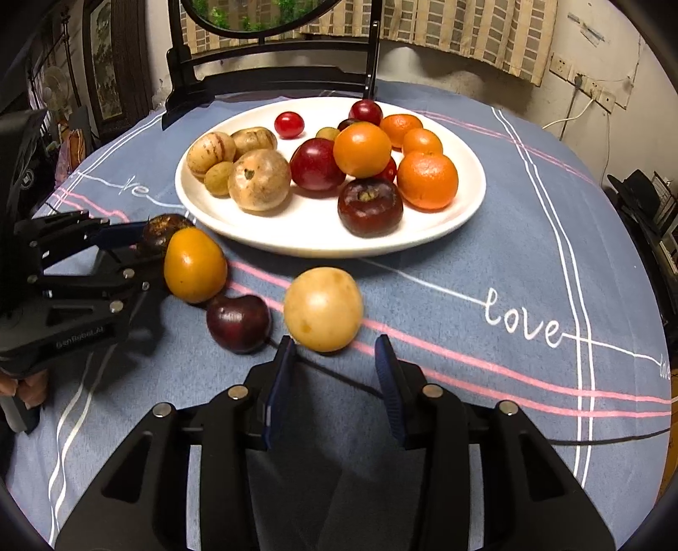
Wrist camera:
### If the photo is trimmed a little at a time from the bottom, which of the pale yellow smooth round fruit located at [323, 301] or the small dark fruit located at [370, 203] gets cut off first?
the pale yellow smooth round fruit

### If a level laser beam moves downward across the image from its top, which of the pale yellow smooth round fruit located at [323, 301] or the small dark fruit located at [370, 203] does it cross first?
the small dark fruit

